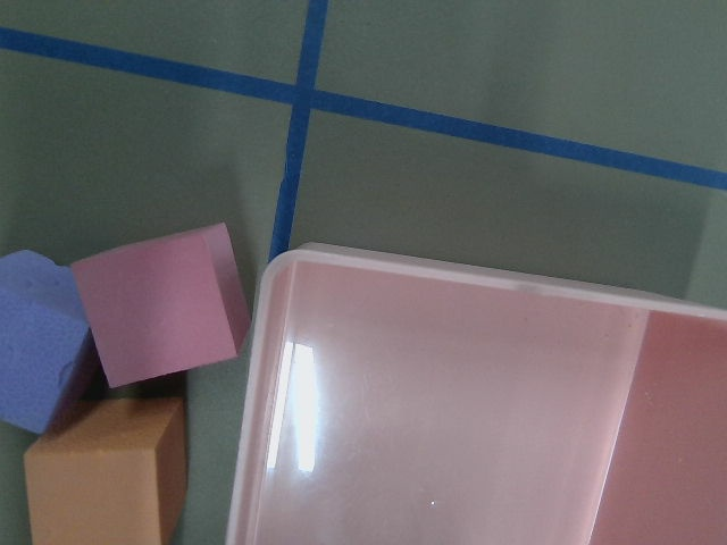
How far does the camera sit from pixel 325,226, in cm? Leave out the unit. 29.6
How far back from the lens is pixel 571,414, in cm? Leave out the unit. 33.1
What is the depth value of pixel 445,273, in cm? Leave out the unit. 20.1
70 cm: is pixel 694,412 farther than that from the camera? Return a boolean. false
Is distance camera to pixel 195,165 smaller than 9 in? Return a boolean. false
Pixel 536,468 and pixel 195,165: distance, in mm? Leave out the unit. 278
